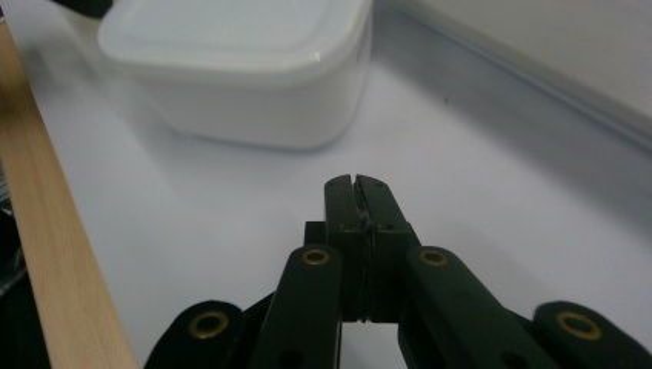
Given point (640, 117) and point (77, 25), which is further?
point (77, 25)

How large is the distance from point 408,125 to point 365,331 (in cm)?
11.0

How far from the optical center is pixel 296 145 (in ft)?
0.595

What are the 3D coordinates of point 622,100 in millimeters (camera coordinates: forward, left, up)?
(156, -139, 39)

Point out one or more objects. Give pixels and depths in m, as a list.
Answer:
- box (239, 69): 0.130 m

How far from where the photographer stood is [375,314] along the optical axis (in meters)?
0.077

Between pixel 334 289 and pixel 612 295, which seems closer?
pixel 334 289

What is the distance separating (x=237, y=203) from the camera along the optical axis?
17.8 cm

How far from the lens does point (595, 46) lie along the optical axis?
0.574ft

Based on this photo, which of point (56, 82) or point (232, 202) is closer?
point (232, 202)

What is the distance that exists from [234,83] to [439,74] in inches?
4.96

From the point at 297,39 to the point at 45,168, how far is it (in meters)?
0.214

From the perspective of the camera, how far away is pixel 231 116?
0.537 ft

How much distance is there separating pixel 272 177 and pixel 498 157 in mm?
118

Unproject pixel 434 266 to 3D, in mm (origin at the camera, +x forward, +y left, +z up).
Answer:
(68, -22, -17)

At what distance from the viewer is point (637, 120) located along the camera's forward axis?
0.506 feet

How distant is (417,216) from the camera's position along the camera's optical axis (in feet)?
0.528

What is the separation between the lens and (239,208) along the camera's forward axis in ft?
0.578
